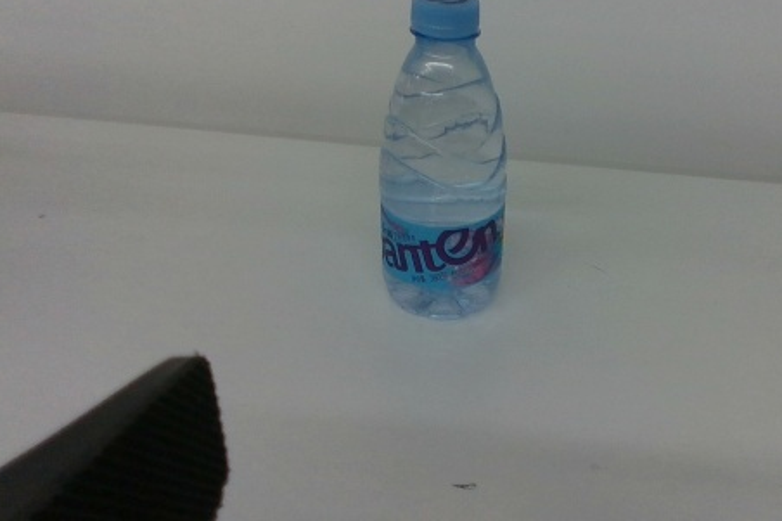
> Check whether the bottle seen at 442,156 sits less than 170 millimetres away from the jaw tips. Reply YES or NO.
NO.
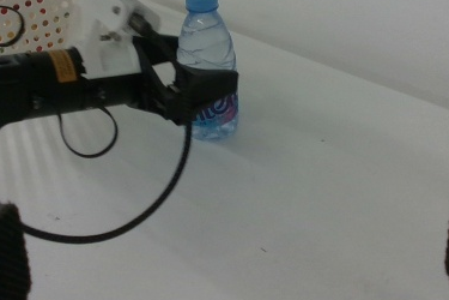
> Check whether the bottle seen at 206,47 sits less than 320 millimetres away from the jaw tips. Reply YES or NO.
NO.
